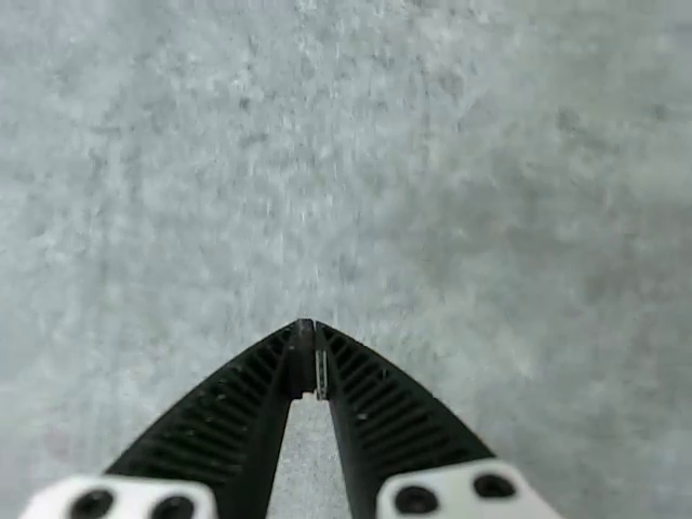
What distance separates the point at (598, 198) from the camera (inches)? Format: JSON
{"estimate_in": 7.1}
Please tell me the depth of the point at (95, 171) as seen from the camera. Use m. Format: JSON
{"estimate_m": 0.184}
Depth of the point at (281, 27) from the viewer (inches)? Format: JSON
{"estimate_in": 7.1}
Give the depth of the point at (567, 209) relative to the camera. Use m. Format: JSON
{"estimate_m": 0.180}
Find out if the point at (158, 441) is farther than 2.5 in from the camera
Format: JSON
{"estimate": true}
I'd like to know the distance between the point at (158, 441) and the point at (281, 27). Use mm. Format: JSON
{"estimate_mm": 150}
